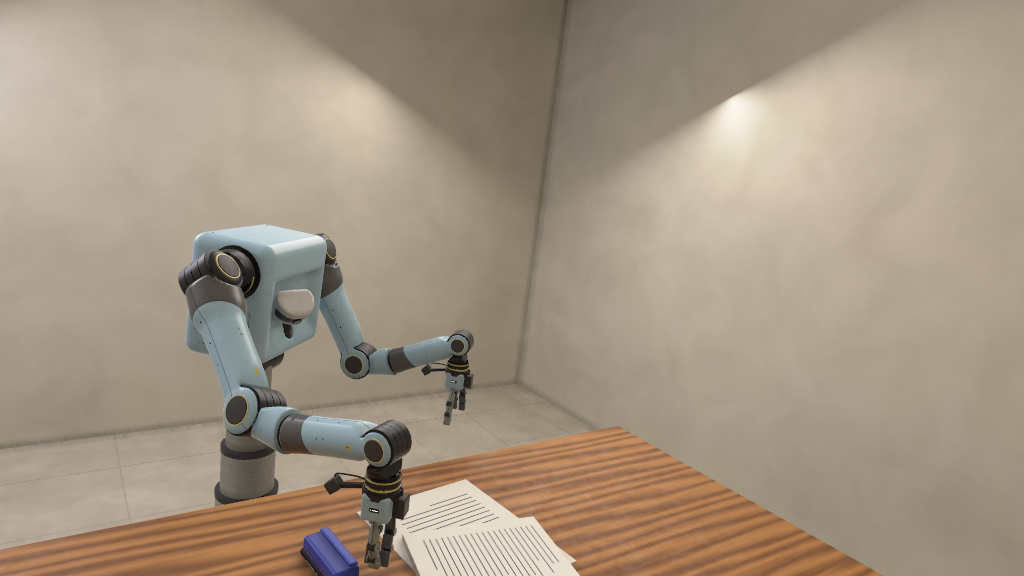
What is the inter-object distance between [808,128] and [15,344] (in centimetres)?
360.2

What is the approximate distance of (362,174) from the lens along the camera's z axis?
11.449 feet

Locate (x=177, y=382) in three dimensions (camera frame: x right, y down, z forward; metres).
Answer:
(-1.693, 0.478, 3.178)

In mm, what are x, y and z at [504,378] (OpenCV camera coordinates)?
(-53, 637, 4423)

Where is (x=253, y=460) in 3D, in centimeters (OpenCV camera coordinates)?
(-68.3, 45.6, 166.0)

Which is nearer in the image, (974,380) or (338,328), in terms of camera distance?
(338,328)

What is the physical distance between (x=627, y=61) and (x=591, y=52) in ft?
1.081

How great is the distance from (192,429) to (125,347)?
532 mm

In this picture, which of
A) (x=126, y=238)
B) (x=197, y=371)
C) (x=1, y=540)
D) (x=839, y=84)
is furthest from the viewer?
(x=197, y=371)

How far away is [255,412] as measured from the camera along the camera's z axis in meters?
1.170

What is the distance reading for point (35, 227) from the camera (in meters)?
2.704

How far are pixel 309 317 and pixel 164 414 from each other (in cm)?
195.7

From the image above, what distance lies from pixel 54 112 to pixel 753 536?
10.054ft

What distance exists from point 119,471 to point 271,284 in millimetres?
1906

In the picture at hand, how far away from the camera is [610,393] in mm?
3749

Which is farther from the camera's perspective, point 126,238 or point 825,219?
point 126,238

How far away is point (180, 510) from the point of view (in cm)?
253.0

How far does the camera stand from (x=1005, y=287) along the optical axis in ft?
7.163

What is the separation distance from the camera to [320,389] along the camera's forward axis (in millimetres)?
3637

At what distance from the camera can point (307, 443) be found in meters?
1.113

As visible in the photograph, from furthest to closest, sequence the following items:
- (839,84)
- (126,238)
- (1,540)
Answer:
(126,238)
(839,84)
(1,540)

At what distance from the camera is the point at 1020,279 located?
2149mm
